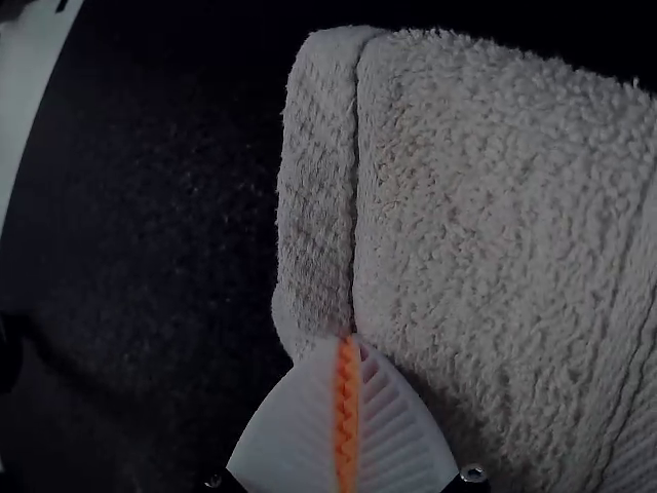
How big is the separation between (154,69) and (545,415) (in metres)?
0.241

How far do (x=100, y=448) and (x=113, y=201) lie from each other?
0.126 meters

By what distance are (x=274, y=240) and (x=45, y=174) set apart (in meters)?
0.262

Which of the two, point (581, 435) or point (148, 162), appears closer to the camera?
point (581, 435)

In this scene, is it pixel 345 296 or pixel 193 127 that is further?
pixel 193 127

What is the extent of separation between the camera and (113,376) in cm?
24.3

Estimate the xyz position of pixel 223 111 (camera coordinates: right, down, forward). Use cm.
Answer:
(-4.4, -5.7, 21.4)

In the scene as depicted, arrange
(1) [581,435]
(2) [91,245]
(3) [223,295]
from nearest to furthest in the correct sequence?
(1) [581,435] < (3) [223,295] < (2) [91,245]

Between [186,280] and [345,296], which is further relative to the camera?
[186,280]

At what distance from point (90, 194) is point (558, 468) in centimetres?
26.8

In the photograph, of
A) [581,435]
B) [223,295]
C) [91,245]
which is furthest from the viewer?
[91,245]

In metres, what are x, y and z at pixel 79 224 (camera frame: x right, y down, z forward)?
(-0.146, -0.019, 0.293)

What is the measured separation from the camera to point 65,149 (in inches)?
13.12

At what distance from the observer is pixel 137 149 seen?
258 mm

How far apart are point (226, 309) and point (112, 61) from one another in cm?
20.4

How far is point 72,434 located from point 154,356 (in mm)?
107

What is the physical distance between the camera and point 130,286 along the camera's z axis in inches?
9.46

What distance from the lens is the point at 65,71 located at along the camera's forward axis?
37.3cm

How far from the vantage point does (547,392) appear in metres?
0.117

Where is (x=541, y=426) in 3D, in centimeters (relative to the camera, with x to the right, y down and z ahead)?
(4.9, 4.0, 12.1)

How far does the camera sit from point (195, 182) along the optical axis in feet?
0.716

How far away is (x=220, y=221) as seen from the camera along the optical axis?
203mm

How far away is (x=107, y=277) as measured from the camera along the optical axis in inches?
10.16
